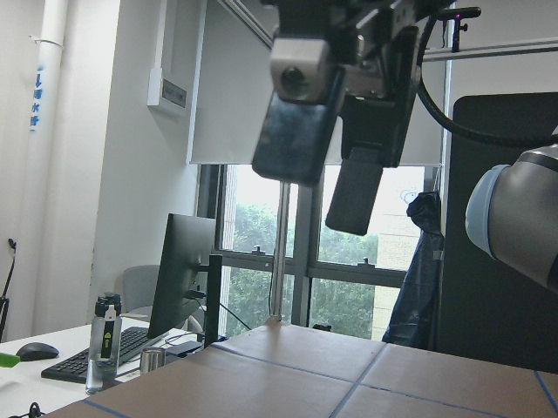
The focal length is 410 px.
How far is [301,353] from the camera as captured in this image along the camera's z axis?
1094 millimetres

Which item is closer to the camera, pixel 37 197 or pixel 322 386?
pixel 322 386

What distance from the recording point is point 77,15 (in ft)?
7.915

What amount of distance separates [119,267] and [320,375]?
6.004ft

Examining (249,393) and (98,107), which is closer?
(249,393)

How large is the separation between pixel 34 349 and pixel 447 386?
111.8 cm

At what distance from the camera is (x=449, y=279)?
2016 millimetres

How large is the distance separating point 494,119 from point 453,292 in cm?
93.1

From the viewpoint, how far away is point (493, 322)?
1.914 meters

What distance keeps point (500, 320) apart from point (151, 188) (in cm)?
213.3

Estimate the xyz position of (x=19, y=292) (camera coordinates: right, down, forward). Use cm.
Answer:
(-146.1, 45.6, 227.2)

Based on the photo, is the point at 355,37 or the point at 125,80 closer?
the point at 355,37

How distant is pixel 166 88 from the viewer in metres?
2.659

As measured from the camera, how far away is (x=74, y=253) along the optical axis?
230.2 centimetres

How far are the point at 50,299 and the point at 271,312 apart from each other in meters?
1.598

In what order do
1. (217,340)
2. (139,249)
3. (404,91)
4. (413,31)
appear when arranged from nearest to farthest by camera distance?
(413,31)
(404,91)
(217,340)
(139,249)

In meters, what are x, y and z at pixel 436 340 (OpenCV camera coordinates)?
(0.795, 0.654, 2.053)

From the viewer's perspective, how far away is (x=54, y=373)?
1051mm

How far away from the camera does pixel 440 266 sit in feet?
7.143

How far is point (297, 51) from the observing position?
17.9cm

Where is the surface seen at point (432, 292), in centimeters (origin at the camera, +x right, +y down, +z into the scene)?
(82.8, 44.0, 220.1)

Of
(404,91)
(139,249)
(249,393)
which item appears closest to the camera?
(404,91)

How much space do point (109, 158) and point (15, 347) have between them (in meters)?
1.326
